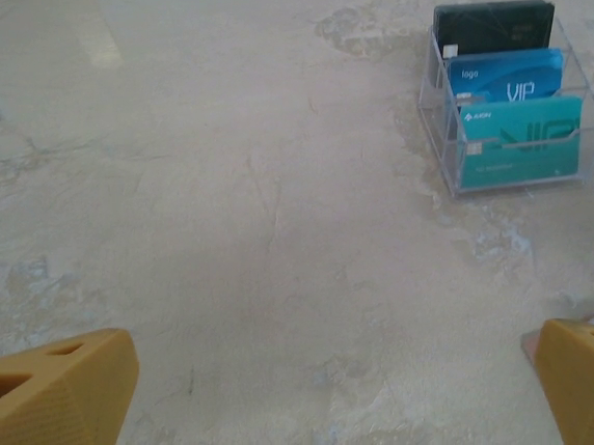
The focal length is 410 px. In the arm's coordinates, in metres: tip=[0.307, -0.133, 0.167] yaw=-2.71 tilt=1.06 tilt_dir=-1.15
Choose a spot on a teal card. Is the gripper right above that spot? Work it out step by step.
Teal card: pixel (496, 159)
Where the gripper would land: (323, 415)
Offset right in the picture ≈ 0.117 m
Offset up in the picture ≈ 0.154 m
Picture right, in the arm's axes = (cos(yaw), sin(yaw)) = (cos(-2.71), sin(-2.71)) = (-0.908, -0.418)
Picture up, in the arm's axes = (-sin(yaw), cos(yaw)) = (0.418, -0.908)
Move = offset right * picture right + offset up * picture up = 0.117 * (-0.908, -0.418) + 0.154 * (0.418, -0.908) = (-0.042, -0.189) m
Goal = tip + move = (0.307, -0.133) + (-0.042, -0.189) = (0.265, -0.322) m
Distance to move = sqrt((-0.042)^2 + (-0.189)^2) = 0.194 m
Lined up (within 0.02 m)? 0.194 >= 0.02, so no
